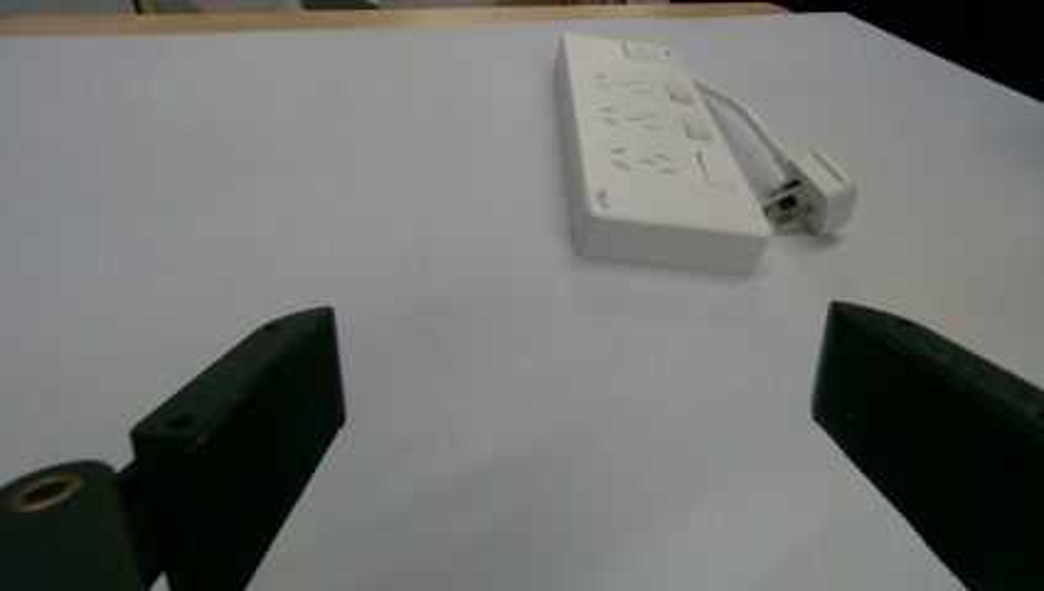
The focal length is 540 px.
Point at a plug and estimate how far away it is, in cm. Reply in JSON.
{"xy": [813, 200], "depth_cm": 27.0}
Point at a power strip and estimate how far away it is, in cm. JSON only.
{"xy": [666, 210], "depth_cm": 23.8}
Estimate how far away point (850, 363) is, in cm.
8.8
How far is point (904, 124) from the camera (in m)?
0.414
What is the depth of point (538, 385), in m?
0.192
